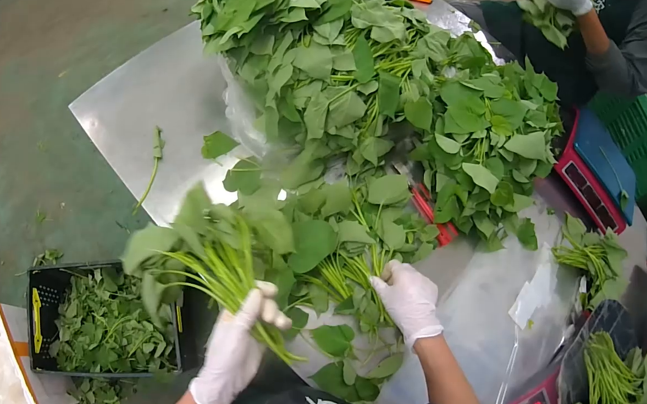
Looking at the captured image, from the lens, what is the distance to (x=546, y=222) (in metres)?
0.658

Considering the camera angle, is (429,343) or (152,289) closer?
(152,289)

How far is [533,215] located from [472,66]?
0.385 m

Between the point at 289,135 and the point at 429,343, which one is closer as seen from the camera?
the point at 429,343

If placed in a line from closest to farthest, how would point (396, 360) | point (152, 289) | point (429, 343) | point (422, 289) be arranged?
point (152, 289)
point (429, 343)
point (422, 289)
point (396, 360)

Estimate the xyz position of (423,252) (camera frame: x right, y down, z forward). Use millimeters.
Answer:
(170, 83, 549)

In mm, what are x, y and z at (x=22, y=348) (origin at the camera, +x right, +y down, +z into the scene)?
(-968, 486, 693)

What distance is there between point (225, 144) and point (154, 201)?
164 mm

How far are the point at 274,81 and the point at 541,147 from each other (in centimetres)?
43.3

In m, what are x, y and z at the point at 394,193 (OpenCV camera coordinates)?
(0.121, -0.014, 0.568)

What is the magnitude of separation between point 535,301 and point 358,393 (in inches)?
15.89

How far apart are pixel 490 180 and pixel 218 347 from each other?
42.8 cm

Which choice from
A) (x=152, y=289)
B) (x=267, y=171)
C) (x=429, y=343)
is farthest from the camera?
(x=267, y=171)

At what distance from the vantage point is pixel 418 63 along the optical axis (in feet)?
1.746

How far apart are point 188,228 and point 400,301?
0.294 meters

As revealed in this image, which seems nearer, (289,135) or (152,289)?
(152,289)

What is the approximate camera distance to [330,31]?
45.4 centimetres

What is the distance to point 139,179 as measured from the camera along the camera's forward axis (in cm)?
52.9

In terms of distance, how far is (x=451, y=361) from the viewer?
38.5cm

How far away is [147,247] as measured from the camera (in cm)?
37.1

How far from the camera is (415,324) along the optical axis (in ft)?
1.351

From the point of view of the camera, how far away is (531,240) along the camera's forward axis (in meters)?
0.631

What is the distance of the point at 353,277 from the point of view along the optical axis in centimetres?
52.3
